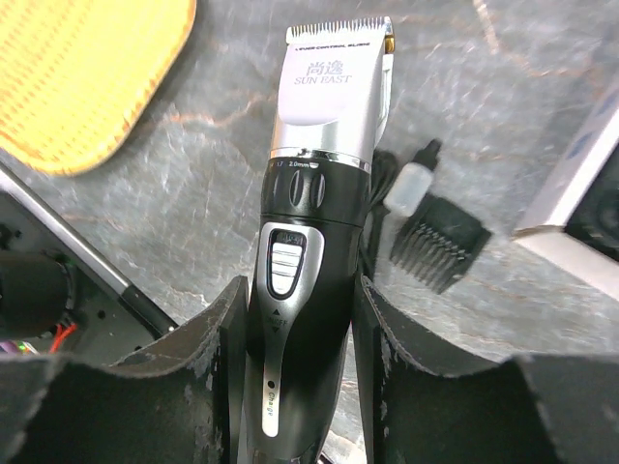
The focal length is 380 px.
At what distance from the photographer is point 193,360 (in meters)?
0.071

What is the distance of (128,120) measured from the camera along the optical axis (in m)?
0.279

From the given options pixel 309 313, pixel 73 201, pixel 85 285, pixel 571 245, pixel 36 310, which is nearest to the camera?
pixel 309 313

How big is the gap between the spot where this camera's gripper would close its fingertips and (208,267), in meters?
0.147

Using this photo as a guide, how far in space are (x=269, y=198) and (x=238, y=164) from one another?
0.156 m

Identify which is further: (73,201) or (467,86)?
(73,201)

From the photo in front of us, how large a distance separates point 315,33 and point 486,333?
0.668 ft

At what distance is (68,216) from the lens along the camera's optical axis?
0.304 metres

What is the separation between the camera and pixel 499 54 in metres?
0.259

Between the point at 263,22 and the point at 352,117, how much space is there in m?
0.209

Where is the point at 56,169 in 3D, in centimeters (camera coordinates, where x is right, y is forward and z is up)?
(-19.2, 28.6, 4.8)

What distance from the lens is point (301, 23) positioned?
288mm

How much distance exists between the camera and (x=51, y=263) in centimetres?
27.5

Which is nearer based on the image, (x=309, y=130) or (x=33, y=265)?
(x=309, y=130)

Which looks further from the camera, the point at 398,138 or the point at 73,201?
the point at 73,201

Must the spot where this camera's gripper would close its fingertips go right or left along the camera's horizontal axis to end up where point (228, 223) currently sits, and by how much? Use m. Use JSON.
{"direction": "left", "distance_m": 0.056}

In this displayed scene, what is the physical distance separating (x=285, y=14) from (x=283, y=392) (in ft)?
0.910

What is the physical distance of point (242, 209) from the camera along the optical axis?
0.278 meters

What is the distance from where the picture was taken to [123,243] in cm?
29.2

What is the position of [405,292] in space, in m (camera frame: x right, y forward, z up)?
(0.065, 0.251, -0.040)

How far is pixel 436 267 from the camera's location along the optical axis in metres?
0.242

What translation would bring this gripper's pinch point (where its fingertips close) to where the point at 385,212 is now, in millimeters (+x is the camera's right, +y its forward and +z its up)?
(54, 106, 35)

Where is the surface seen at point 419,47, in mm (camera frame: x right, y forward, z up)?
(80, 269, 133)

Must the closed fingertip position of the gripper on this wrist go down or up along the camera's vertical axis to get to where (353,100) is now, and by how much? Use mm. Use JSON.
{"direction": "up", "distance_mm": 68}

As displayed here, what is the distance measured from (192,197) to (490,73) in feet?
0.756

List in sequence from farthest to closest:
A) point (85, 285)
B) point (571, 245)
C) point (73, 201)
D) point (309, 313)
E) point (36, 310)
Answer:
point (73, 201), point (85, 285), point (36, 310), point (571, 245), point (309, 313)

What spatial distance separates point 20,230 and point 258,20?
252 millimetres
